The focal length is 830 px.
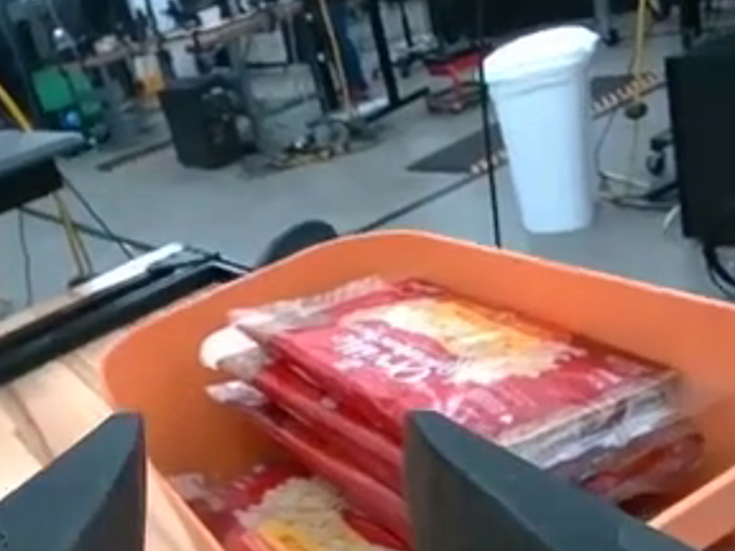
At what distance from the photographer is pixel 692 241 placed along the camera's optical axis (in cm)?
243.3

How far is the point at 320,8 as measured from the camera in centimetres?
404.1

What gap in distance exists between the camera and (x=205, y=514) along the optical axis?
0.37 metres

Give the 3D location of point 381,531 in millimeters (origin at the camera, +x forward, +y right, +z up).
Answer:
(347, 5, -106)

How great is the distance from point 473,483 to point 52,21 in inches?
210.87

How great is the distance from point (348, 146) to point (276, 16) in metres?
0.72

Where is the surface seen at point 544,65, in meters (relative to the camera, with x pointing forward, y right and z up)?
(2.343, 0.454, 0.559)

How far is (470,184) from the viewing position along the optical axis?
3168 mm

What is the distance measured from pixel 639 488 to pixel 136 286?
0.62 m

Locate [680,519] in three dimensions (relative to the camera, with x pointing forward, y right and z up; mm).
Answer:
(222, 76, -61)

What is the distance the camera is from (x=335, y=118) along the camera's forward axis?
13.694 feet

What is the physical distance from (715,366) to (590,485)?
2.37 inches

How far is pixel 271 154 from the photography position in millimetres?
4273

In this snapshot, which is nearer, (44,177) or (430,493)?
(430,493)

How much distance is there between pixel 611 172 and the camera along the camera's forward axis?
9.722 ft

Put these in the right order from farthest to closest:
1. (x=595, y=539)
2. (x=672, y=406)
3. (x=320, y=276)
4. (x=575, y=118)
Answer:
1. (x=575, y=118)
2. (x=320, y=276)
3. (x=672, y=406)
4. (x=595, y=539)

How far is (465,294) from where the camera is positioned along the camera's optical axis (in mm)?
413

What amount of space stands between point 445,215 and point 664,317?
264.0 cm

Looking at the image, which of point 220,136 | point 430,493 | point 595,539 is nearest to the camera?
point 595,539

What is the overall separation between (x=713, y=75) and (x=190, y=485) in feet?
6.96

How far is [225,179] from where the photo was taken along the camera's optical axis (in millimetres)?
4150

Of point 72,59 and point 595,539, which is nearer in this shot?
point 595,539
